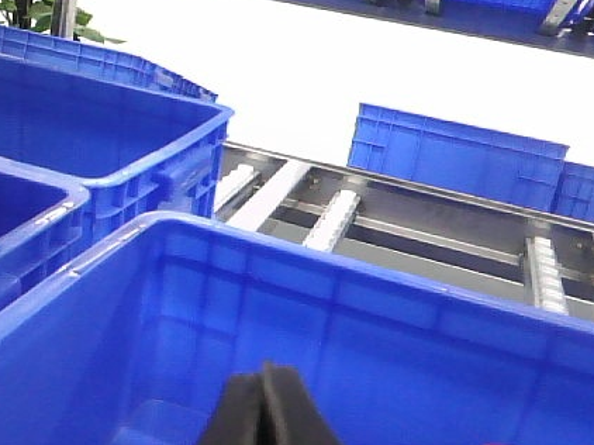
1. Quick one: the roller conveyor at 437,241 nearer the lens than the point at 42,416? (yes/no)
no
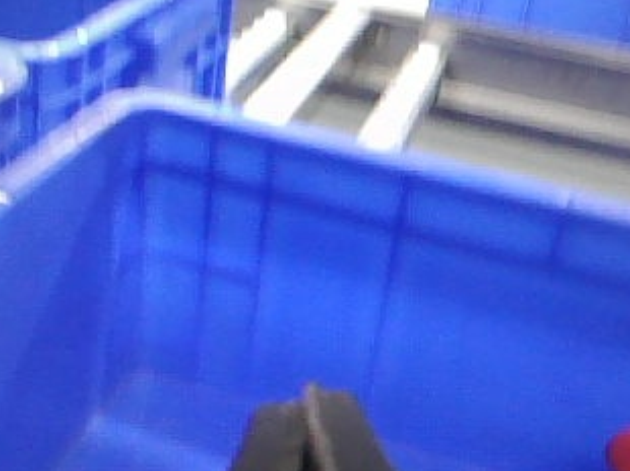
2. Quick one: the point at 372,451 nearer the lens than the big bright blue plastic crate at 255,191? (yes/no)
yes
